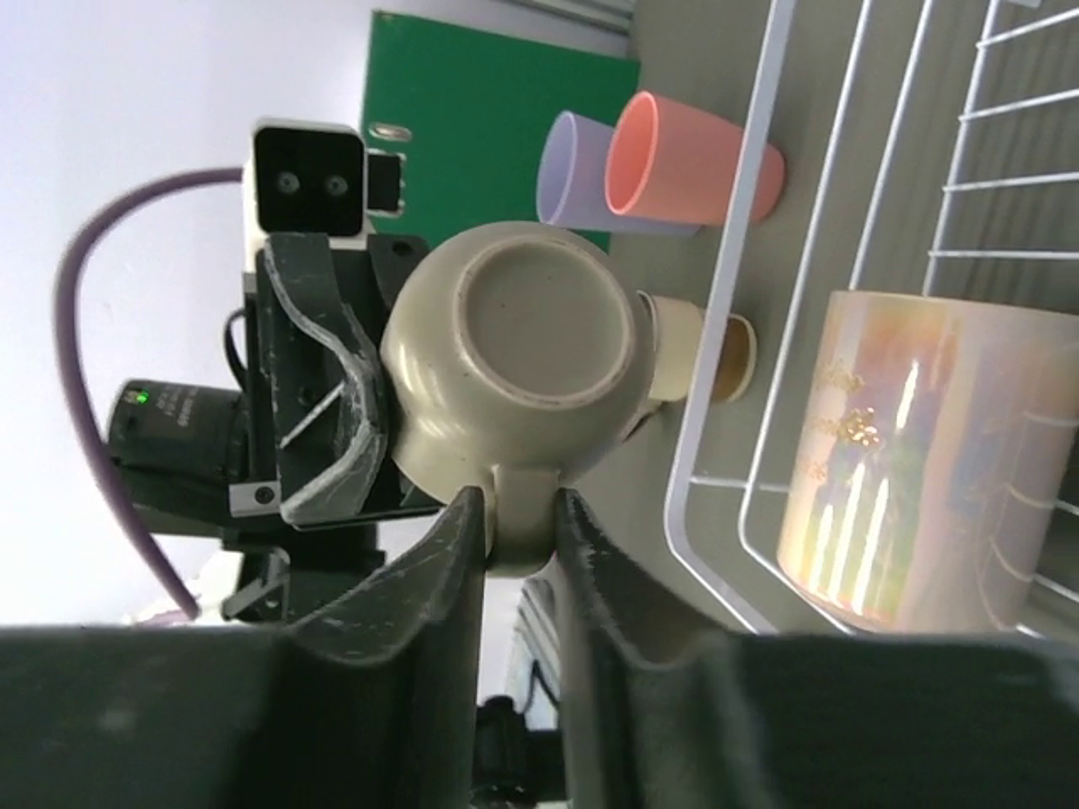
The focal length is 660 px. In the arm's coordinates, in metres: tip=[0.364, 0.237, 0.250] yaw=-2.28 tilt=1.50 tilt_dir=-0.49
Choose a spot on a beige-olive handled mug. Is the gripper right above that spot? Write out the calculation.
Beige-olive handled mug: at (518, 346)
Spot straight below the gripper: (522, 499)
Error right in the image ~ 0.024 m
Error up in the image ~ 0.024 m
Image right, in the arm's axes = (cos(yaw), sin(yaw)) = (cos(-2.28), sin(-2.28)) = (-0.651, -0.759)
Image up, in the arm's axes = (-sin(yaw), cos(yaw)) = (0.759, -0.651)
Move = error right * image right + error up * image up = 0.024 * (-0.651, -0.759) + 0.024 * (0.759, -0.651) = (0.003, -0.034) m
Target = tip + move = (0.364, 0.237) + (0.003, -0.034) = (0.367, 0.203) m
Length of the move = sqrt(0.003**2 + (-0.034)**2) = 0.034 m
Lined up (within 0.02 m)? 0.034 >= 0.02, so no
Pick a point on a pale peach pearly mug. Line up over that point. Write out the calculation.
Pale peach pearly mug: at (938, 433)
Spot straight below the gripper: (522, 499)
Error right in the image ~ 0.001 m
Error up in the image ~ 0.038 m
Image right, in the arm's axes = (cos(yaw), sin(yaw)) = (cos(-2.28), sin(-2.28)) = (-0.651, -0.759)
Image up, in the arm's axes = (-sin(yaw), cos(yaw)) = (0.759, -0.651)
Move = error right * image right + error up * image up = 0.001 * (-0.651, -0.759) + 0.038 * (0.759, -0.651) = (0.028, -0.025) m
Target = tip + move = (0.364, 0.237) + (0.028, -0.025) = (0.392, 0.212) m
Length of the move = sqrt(0.028**2 + (-0.025)**2) = 0.038 m
Lined up to begin with (within 0.02 m)? 0.038 >= 0.02, so no
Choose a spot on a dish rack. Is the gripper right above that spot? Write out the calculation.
Dish rack: at (683, 481)
Spot straight below the gripper: (522, 499)
Error right in the image ~ -0.126 m, ignoring height (the point only appears right of the landing spot because of the viewpoint)
Error up in the image ~ 0.063 m
Image right, in the arm's axes = (cos(yaw), sin(yaw)) = (cos(-2.28), sin(-2.28)) = (-0.651, -0.759)
Image up, in the arm's axes = (-sin(yaw), cos(yaw)) = (0.759, -0.651)
Move = error right * image right + error up * image up = -0.126 * (-0.651, -0.759) + 0.063 * (0.759, -0.651) = (0.130, 0.055) m
Target = tip + move = (0.364, 0.237) + (0.130, 0.055) = (0.494, 0.292) m
Length of the move = sqrt(0.130**2 + 0.055**2) = 0.141 m
Lined up (within 0.02 m)? 0.141 >= 0.02, so no
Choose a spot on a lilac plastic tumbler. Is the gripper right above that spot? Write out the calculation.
Lilac plastic tumbler: at (570, 198)
Spot straight below the gripper: (522, 499)
Error right in the image ~ -0.204 m, ignoring height (the point only appears right of the landing spot because of the viewpoint)
Error up in the image ~ 0.313 m
Image right, in the arm's axes = (cos(yaw), sin(yaw)) = (cos(-2.28), sin(-2.28)) = (-0.651, -0.759)
Image up, in the arm's axes = (-sin(yaw), cos(yaw)) = (0.759, -0.651)
Move = error right * image right + error up * image up = -0.204 * (-0.651, -0.759) + 0.313 * (0.759, -0.651) = (0.370, -0.049) m
Target = tip + move = (0.364, 0.237) + (0.370, -0.049) = (0.734, 0.188) m
Length of the move = sqrt(0.370**2 + (-0.049)**2) = 0.373 m
Lined up (within 0.02 m)? 0.373 >= 0.02, so no
